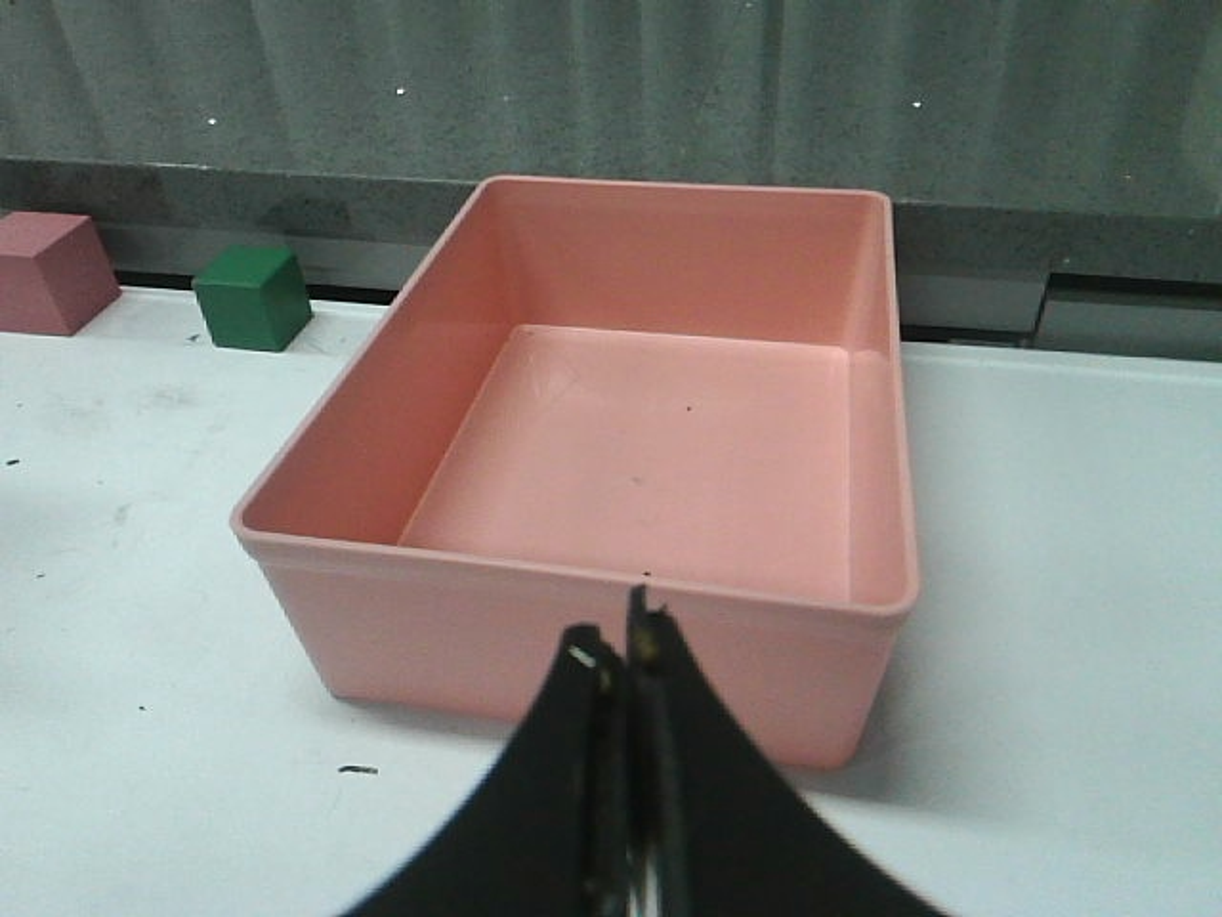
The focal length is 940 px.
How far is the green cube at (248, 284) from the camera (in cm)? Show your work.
Real size ≈ 7.3 cm
Opposite edges: (236, 247), (271, 350)
Apparent size = sqrt((271 - 236)^2 + (350 - 247)^2) = 109 px
Distance from the camera = focal length * real size / apparent size = 940 * 7.3 / 109 = 63.0 cm
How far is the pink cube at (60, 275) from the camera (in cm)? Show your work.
Real size ≈ 8.2 cm
Opposite edges: (60, 214), (60, 335)
Apparent size = 335 - 214 = 121 px
Distance from the camera = focal length * real size / apparent size = 940 * 8.2 / 121 = 63.7 cm
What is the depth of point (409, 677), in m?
0.38
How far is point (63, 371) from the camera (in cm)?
60.9
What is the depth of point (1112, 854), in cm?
33.6
